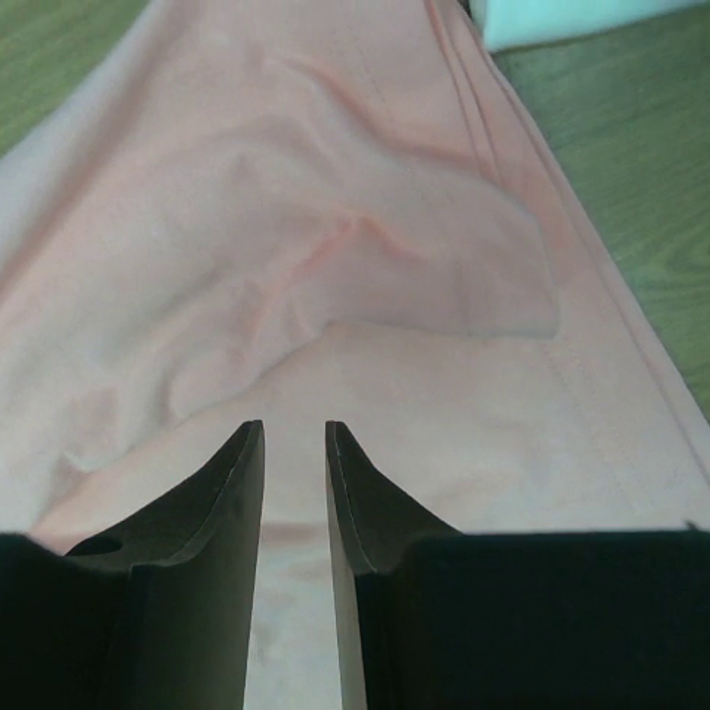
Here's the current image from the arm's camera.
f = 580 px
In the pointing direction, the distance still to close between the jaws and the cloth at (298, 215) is 2.9 inches.
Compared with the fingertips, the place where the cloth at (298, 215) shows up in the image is higher.
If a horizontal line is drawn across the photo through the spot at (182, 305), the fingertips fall below it.
